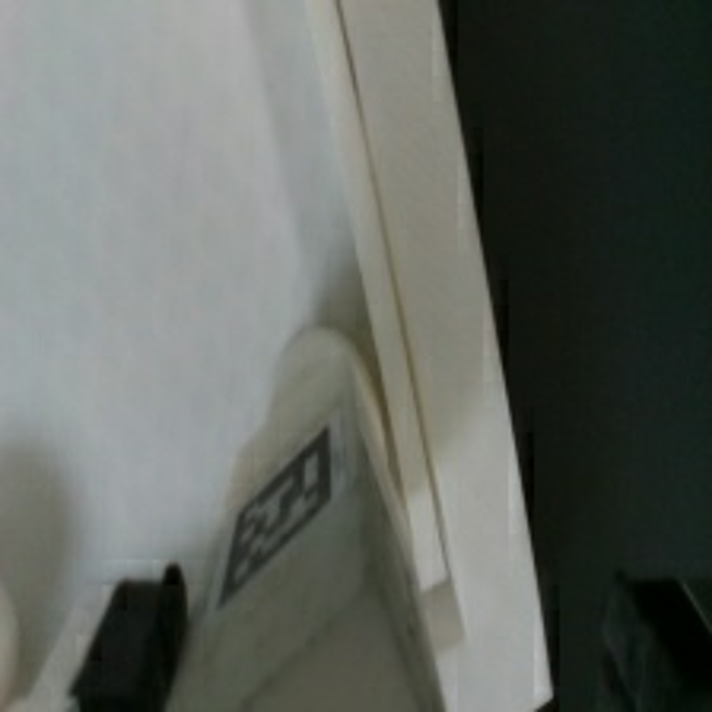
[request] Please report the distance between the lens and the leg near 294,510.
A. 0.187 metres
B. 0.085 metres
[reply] B
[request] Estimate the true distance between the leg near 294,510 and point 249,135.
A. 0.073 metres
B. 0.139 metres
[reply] A
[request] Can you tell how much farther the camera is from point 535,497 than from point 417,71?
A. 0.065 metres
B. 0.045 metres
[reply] B
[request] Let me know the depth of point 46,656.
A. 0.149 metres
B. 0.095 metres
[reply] A
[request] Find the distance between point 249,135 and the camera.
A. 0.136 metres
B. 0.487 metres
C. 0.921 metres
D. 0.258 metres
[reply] A
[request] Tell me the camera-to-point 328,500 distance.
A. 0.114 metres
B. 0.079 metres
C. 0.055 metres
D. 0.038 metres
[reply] B
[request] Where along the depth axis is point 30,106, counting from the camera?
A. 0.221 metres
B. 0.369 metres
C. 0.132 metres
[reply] C
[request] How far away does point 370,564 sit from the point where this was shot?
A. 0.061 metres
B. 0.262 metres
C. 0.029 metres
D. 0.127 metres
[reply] A
